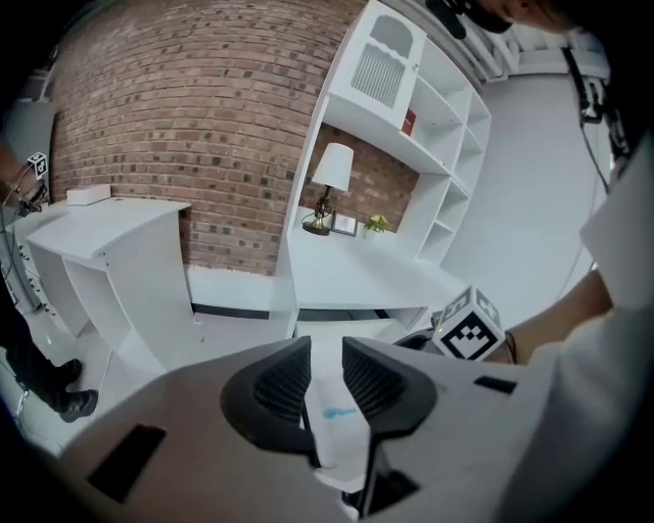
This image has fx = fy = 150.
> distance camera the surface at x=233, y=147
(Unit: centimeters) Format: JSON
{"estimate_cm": 58.2}
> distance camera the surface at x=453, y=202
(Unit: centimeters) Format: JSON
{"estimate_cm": 84.2}
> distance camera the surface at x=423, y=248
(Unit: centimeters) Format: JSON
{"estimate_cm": 104.2}
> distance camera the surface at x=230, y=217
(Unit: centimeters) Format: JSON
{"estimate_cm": 74.1}
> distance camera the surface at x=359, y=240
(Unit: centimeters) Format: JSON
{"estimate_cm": 82.5}
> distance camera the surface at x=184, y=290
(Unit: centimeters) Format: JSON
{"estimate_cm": 74.1}
